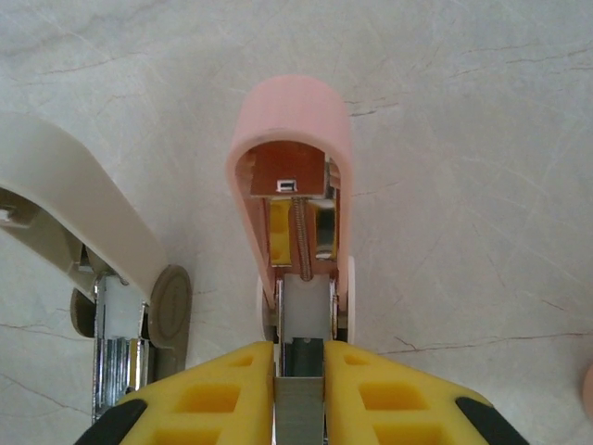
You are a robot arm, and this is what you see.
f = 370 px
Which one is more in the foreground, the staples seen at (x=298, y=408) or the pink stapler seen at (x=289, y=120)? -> the pink stapler
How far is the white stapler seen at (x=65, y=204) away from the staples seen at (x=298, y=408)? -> 71 millimetres
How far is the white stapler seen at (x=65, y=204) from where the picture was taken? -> 68 millimetres
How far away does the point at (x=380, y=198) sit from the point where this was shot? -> 122 millimetres
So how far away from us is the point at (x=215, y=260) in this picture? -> 128 millimetres
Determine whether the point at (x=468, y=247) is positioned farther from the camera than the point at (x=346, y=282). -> yep
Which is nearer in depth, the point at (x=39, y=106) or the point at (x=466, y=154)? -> the point at (x=466, y=154)
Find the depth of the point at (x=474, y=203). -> 118 millimetres
